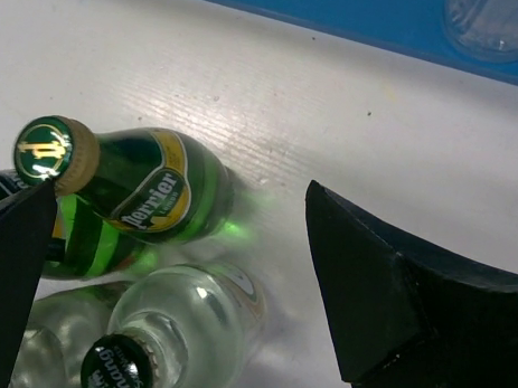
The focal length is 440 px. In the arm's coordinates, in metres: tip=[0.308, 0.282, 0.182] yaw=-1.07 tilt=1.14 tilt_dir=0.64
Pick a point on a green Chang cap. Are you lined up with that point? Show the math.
Green Chang cap: pixel (115, 371)
Where the gripper would land if it went straight down: (263, 222)
Error right in the image ≈ -0.023 m
Error up in the image ≈ -0.059 m
Image right, in the arm's axes = (cos(yaw), sin(yaw)) = (cos(-1.07), sin(-1.07)) = (0.480, -0.877)
Image up, in the arm's axes = (-sin(yaw), cos(yaw)) = (0.877, 0.480)
Move = error right × image right + error up × image up = -0.023 × (0.480, -0.877) + (-0.059) × (0.877, 0.480) = (-0.063, -0.008) m
Target = tip + move = (0.308, 0.282) + (-0.063, -0.008) = (0.245, 0.274) m
Length of the move = √((-0.063)² + (-0.008)²) = 0.064 m
Lined up (within 0.02 m)? 0.064 ≥ 0.02, so no
